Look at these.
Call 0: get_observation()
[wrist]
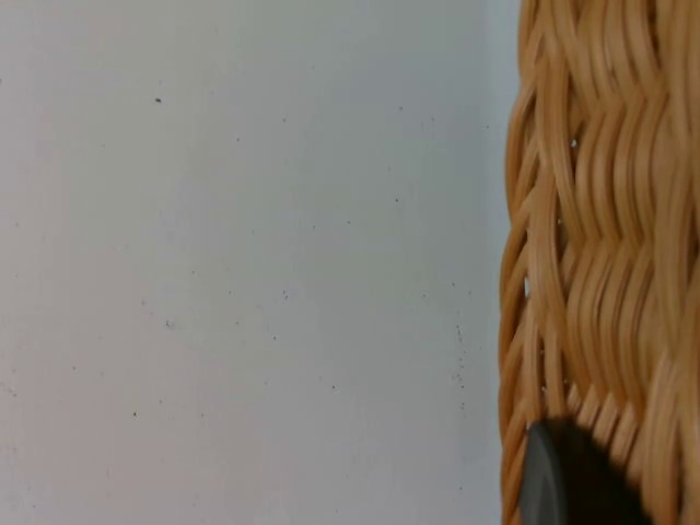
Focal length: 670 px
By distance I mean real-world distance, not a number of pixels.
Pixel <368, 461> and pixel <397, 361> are 4.5 cm apart.
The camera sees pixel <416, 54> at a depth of 30.4 cm.
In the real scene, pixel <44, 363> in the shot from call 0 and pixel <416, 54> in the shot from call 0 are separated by 20.0 cm, point to point.
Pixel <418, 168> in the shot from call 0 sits 30.7 cm from the camera.
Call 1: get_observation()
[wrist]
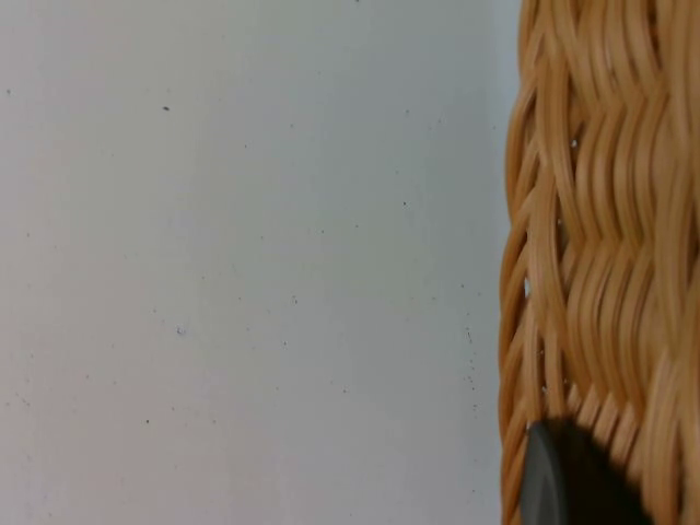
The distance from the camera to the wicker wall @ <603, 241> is 10.4 cm.
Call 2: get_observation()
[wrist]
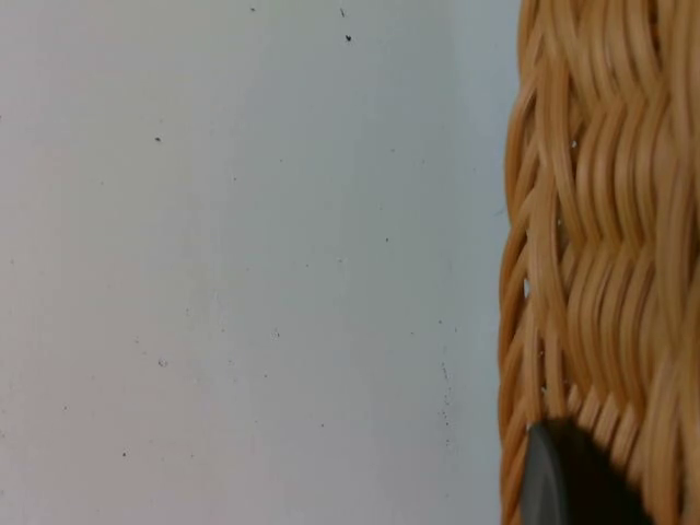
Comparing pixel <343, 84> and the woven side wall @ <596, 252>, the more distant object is pixel <343, 84>.
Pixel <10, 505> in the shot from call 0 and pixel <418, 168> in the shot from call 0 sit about 20.9 cm from each other.
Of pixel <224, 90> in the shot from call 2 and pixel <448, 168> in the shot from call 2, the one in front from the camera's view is pixel <224, 90> in the shot from call 2.
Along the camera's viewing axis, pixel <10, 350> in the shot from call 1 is 23.4 cm out.
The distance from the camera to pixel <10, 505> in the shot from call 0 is 23.3 cm.
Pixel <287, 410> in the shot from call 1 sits 27.9 cm from the camera.
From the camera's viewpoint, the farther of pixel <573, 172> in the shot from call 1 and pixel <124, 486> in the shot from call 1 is pixel <124, 486> in the shot from call 1.
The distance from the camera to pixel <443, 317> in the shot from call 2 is 32.6 cm.
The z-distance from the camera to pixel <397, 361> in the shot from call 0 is 30.2 cm.
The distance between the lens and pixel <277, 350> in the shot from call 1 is 27.6 cm.
